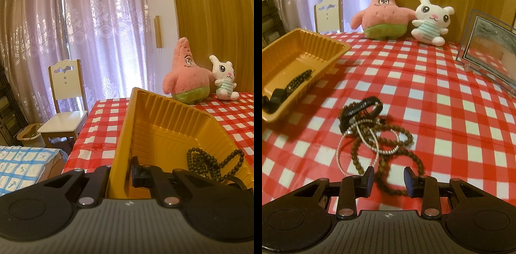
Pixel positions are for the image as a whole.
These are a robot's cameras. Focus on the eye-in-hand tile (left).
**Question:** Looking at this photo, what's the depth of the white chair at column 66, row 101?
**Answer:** 56.0 in

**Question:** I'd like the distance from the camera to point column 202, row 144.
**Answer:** 10.9 in

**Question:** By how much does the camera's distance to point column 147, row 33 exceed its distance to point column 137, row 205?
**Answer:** 41.4 in

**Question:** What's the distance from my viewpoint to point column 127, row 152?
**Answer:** 5.2 in

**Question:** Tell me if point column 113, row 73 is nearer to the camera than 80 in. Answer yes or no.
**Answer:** yes

